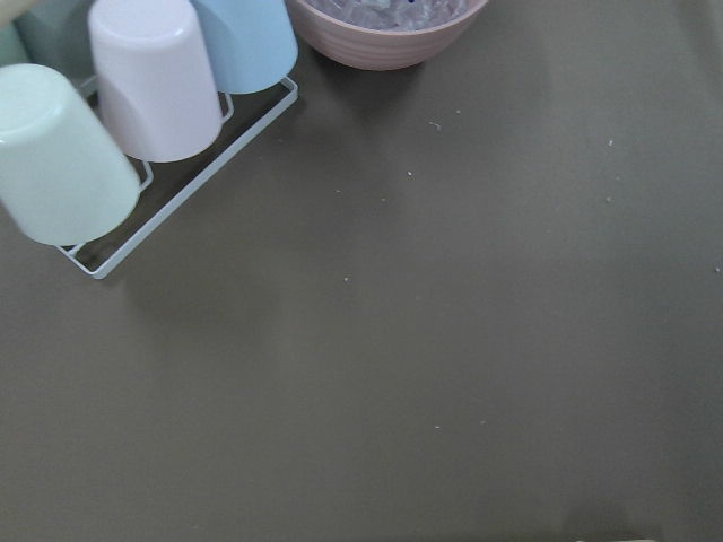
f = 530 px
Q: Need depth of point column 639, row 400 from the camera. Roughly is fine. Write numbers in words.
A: Four hundred twenty millimetres
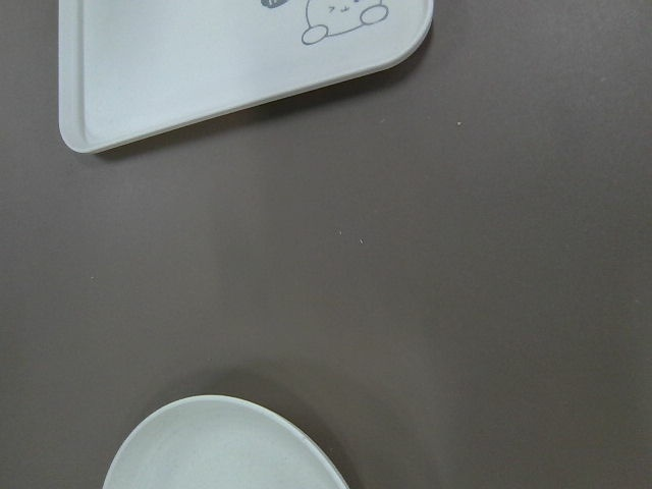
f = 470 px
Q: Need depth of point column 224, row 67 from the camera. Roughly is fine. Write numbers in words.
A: Three hundred thirty-nine millimetres
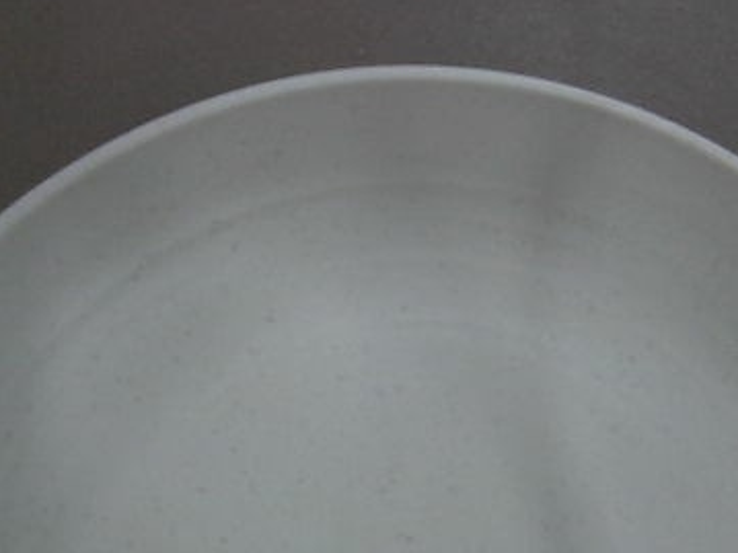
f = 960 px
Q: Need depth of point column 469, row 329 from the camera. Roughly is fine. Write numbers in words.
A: One hundred seventy-eight millimetres
